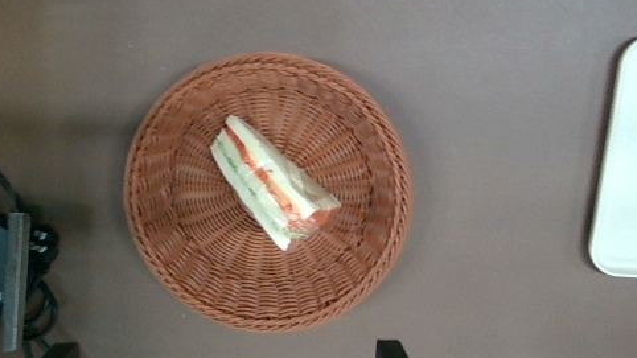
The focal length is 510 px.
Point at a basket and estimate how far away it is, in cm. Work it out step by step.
Location: (180, 254)
Edge pixels: (123, 192), (410, 192)
Size in the image = 410 - 123 = 287 px
Actual size ≈ 29.3 cm
Distance from the camera = focal length × actual size / size in the image = 510 × 29.3 / 287 = 52.1 cm
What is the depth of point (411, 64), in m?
0.553
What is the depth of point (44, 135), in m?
0.580
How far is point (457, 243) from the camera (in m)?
0.581
